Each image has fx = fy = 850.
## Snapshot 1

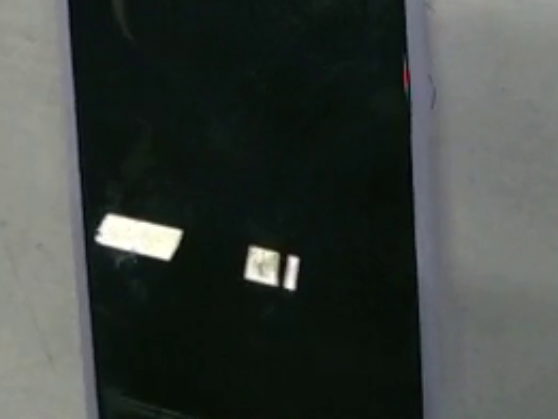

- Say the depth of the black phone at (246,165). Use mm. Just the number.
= 173
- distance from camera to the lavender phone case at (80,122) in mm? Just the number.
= 177
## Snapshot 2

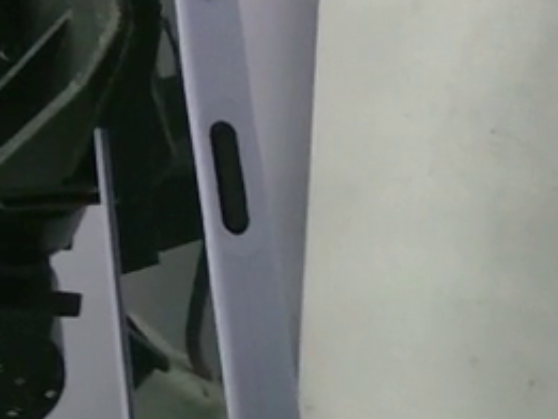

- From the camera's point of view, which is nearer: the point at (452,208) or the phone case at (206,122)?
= phone case at (206,122)
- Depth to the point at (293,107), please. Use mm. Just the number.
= 785
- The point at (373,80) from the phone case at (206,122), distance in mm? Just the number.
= 469
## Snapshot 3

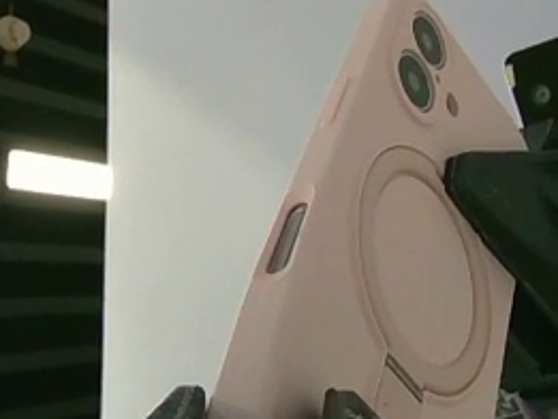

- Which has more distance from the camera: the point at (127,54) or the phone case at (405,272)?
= point at (127,54)
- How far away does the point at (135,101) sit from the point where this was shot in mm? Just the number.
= 926
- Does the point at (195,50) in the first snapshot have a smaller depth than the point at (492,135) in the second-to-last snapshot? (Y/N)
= Y.
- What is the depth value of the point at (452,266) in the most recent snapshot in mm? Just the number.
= 201
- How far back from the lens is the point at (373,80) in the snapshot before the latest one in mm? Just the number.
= 591
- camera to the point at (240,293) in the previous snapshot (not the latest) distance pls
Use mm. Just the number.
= 135
